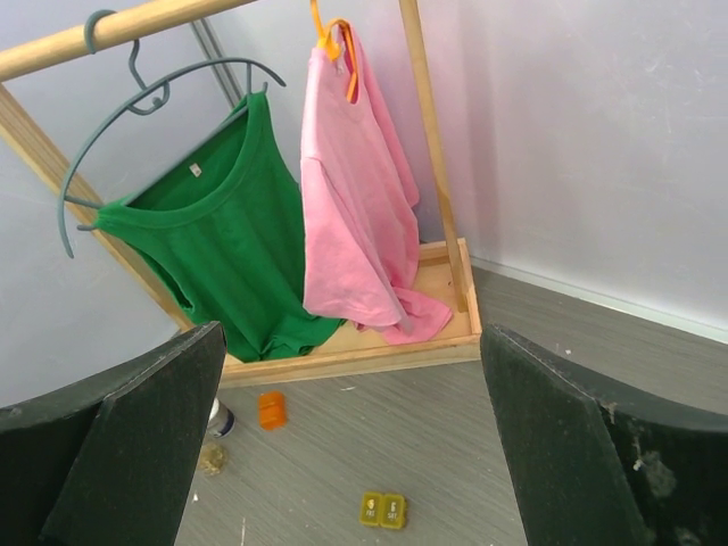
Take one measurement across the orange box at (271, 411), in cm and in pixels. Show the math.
Physical size ~ 6.0 cm
Edges: (270, 391), (273, 428)
Apparent size = sqrt((273 - 270)**2 + (428 - 391)**2) = 37 px
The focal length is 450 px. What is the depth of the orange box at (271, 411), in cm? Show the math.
Depth = focal length * physical size / apparent size = 450 * 6.0 / 37 = 73.0 cm
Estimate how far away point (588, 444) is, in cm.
8.0
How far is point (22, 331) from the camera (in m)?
0.779
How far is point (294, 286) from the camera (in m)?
0.804
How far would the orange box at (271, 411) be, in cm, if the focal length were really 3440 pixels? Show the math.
Depth = focal length * physical size / apparent size = 3440 * 6.0 / 37 = 557.8 cm
